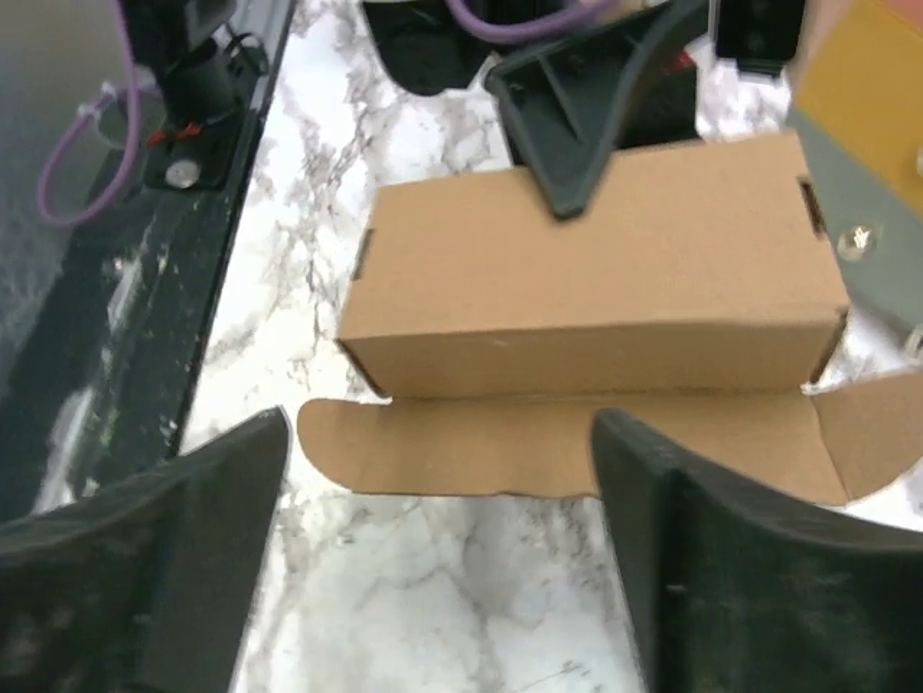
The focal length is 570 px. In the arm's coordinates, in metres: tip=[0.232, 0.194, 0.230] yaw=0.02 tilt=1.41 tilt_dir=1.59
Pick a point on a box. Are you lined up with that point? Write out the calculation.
Box: pixel (593, 275)
Where the gripper would land if it went straight down: (428, 566)
Gap right in the image ≈ 0.056 m
Gap up in the image ≈ 0.069 m
Image right, in the arm's axes = (cos(yaw), sin(yaw)) = (cos(0.02), sin(0.02)) = (1.000, 0.020)
Image up, in the arm's axes = (-sin(yaw), cos(yaw)) = (-0.020, 1.000)
Move = gap right · image right + gap up · image up = 0.056 · (1.000, 0.020) + 0.069 · (-0.020, 1.000) = (0.055, 0.070) m
New position = tip + move = (0.232, 0.194) + (0.055, 0.070) = (0.287, 0.264) m
Distance to move = √(0.055² + 0.070²) = 0.089 m
Lined up (within 0.02 m)? 0.089 ≥ 0.02, so no
